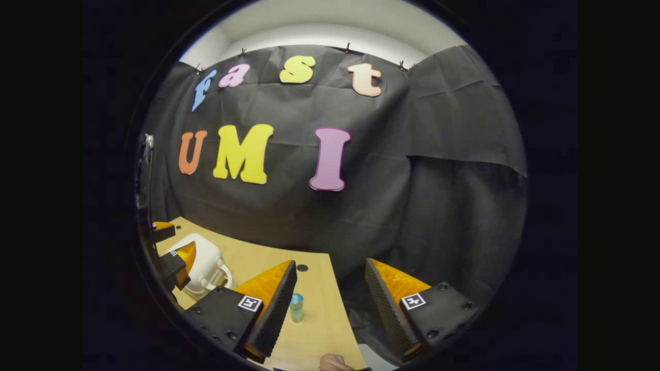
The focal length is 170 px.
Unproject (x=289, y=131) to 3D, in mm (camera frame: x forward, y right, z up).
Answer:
(744, -186, 381)

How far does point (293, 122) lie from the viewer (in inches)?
28.97

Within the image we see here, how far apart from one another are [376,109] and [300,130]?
42.4 centimetres

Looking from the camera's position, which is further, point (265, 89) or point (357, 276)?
point (357, 276)

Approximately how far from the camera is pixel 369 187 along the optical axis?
848 millimetres

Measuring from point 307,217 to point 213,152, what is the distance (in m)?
0.666

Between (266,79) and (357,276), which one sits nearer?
(266,79)

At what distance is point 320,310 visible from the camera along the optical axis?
1.569 feet

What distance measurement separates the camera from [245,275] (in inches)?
23.25

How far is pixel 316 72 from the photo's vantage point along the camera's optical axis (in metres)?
0.681

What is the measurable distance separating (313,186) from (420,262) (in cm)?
72.0

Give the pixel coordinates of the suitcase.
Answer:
[205, 265]

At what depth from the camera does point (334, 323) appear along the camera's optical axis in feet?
1.367

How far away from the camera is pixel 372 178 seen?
84.0 centimetres

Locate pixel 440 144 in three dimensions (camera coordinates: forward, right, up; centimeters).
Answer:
(65.6, 54.9, 31.8)

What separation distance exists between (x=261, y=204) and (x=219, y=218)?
0.292 m

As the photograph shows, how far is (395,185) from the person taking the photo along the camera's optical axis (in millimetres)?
861
